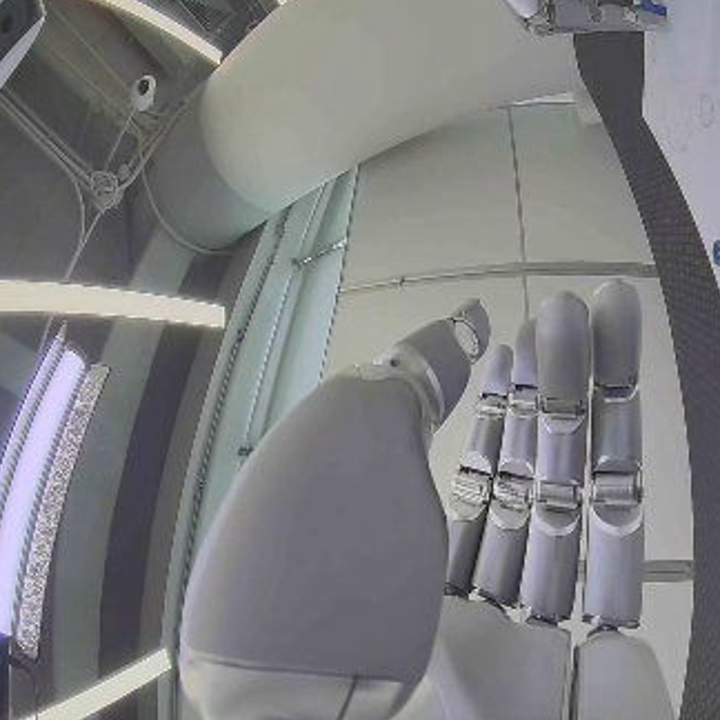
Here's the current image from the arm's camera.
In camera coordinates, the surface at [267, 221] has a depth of 2.00 metres.
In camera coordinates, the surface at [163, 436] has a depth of 1.59 metres.
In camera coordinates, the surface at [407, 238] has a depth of 1.45 metres.
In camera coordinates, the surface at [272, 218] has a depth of 2.04 metres.
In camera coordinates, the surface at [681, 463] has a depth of 0.56 metres.
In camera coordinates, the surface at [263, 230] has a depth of 1.97 metres.
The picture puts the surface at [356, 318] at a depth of 1.39 metres.
